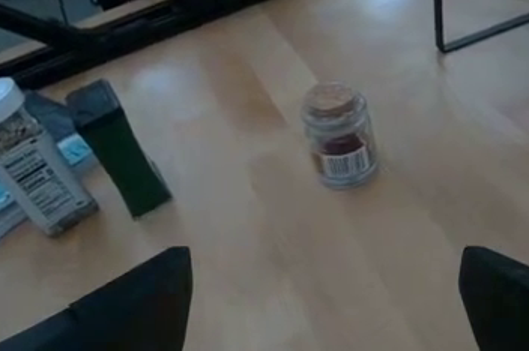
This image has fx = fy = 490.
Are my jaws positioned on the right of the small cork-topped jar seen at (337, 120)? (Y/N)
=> N
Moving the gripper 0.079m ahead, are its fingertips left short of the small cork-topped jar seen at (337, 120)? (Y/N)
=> Y
